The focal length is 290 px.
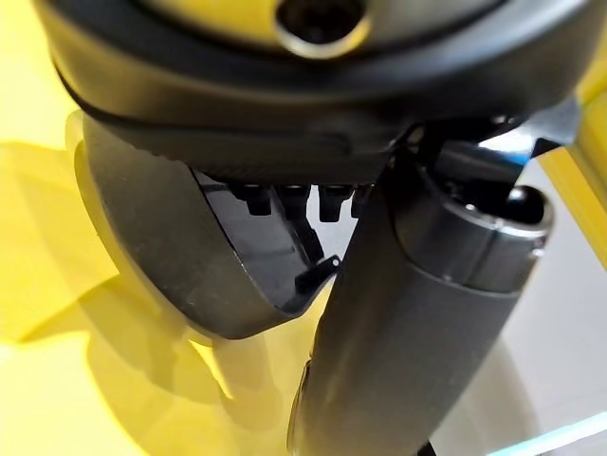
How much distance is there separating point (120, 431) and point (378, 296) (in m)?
0.12

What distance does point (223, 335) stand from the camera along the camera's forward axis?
0.15m

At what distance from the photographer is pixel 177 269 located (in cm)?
13.3

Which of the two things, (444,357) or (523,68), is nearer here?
(523,68)

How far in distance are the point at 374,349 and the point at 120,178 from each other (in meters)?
0.12

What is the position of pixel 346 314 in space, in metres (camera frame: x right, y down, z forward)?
(0.008, 0.019, 0.072)

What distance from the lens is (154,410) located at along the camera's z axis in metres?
0.12

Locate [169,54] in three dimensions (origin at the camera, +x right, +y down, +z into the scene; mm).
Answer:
(-22, -28, 43)

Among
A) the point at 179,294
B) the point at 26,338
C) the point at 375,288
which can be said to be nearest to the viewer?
the point at 375,288

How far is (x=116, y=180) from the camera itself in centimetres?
12.4

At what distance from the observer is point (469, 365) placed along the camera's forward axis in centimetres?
6.7

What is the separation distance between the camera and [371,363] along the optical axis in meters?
0.07

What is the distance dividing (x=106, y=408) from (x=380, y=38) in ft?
0.48

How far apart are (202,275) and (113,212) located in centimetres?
4.8

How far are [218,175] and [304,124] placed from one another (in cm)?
3.6

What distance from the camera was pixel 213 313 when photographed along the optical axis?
14.1 cm

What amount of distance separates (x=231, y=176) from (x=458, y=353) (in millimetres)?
72

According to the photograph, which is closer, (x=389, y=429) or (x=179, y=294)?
(x=389, y=429)

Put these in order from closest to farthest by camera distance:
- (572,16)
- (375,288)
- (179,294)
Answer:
(572,16)
(375,288)
(179,294)

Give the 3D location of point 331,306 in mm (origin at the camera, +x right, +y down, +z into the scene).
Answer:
(4, 19, 78)

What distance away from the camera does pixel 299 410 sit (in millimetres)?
102

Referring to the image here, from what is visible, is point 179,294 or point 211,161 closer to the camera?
point 211,161

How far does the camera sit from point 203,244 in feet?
0.41
